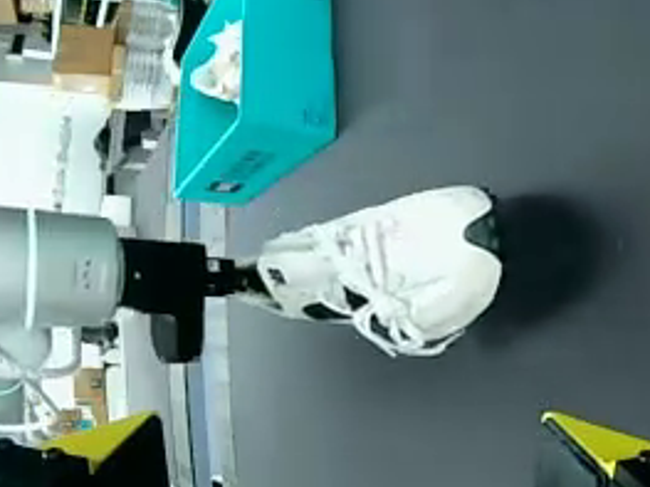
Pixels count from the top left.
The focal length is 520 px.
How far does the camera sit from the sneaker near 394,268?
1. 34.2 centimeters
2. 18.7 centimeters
1. 34.2 centimeters
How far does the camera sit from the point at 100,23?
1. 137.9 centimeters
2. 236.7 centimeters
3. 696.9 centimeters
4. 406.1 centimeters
4. 406.1 centimeters
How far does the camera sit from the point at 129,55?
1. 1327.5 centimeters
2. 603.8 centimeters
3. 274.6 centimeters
3. 274.6 centimeters
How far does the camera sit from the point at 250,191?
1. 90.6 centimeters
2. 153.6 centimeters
1. 90.6 centimeters
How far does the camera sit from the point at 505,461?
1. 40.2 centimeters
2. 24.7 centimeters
1. 40.2 centimeters
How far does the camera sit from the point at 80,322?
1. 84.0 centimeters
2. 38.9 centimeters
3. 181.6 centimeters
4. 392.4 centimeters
2. 38.9 centimeters
